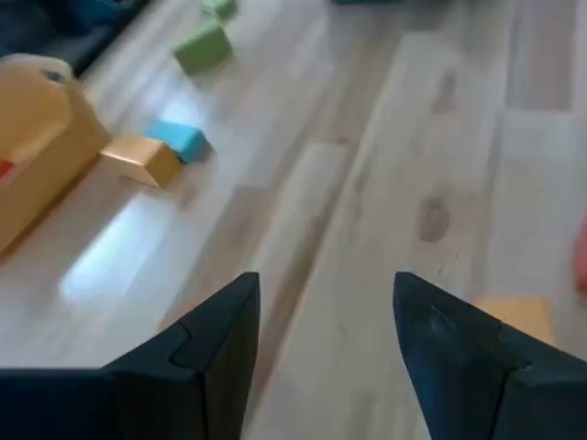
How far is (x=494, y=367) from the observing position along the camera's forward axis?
63 millimetres

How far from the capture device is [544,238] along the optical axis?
0.711ft

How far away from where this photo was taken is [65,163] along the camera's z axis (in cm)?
36.7

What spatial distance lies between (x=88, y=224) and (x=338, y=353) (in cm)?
24.9

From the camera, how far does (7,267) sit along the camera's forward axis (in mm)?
344

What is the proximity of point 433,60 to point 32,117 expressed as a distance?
0.42m

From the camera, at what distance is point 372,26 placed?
0.39 m

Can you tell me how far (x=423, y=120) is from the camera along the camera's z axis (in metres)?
0.29

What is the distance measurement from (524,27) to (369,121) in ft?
0.49

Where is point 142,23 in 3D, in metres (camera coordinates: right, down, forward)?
(-0.215, -0.279, 0.563)

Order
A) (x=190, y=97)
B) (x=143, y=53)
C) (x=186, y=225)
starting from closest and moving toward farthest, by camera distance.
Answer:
1. (x=186, y=225)
2. (x=190, y=97)
3. (x=143, y=53)

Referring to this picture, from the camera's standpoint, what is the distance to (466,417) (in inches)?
2.80

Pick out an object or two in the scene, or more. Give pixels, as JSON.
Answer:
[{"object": "orange block", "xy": [519, 319]}]

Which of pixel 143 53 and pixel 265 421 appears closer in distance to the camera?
pixel 265 421

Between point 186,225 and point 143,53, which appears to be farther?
point 143,53

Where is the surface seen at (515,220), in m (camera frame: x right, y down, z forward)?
(0.129, 0.000, 0.228)

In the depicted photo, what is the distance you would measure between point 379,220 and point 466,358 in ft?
0.62

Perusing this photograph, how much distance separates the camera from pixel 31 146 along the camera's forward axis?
1.403 ft
